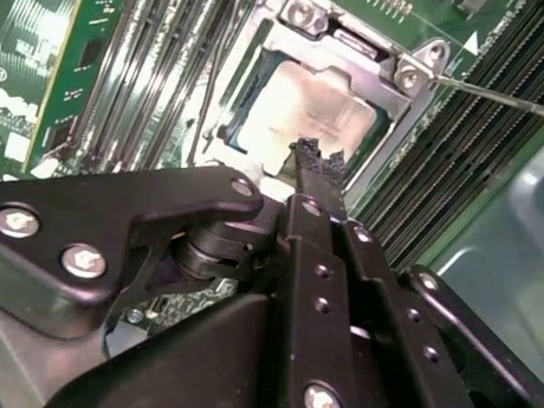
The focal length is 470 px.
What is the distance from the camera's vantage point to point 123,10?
0.160 metres

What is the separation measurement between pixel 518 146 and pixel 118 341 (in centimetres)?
23.0

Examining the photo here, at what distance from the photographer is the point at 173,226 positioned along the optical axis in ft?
0.317

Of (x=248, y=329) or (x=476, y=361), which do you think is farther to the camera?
(x=476, y=361)

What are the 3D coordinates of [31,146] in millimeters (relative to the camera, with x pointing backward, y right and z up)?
(-156, -80, 19)

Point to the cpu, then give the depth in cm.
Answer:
(302, 107), 17.5 cm

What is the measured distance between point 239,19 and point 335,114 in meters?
0.048

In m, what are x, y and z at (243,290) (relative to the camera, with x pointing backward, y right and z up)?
(-0.114, -0.007, -0.021)

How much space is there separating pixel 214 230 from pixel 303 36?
0.089 m

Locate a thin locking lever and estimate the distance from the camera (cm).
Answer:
[510,102], 17.8 cm

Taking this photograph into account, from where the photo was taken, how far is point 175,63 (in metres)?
0.172

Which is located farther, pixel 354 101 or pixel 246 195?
pixel 354 101

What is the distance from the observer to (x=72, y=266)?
6.8 centimetres

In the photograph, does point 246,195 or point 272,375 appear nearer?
point 272,375

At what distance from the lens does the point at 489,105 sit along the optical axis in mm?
182

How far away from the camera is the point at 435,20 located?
6.55 inches

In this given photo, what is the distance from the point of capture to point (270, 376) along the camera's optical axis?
0.067 m

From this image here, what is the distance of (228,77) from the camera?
0.575 feet

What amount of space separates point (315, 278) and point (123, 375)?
1.59 inches
